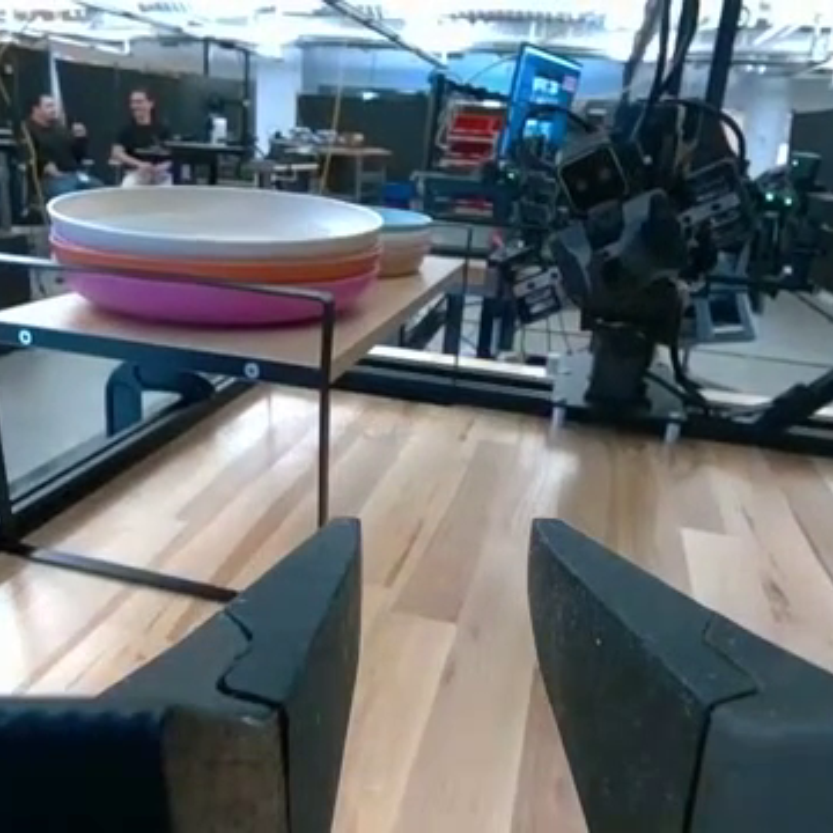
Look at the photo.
Distance from the claw tips to the pink-purple plate at (167, 301) is estimated at 300 mm.
The sideways correction needed to align the end effector with the orange plate at (301, 269) is 55 mm left.
Projected onto the approach axis, the distance from the fingertips to the orange plate at (301, 269) comes to 293 mm.
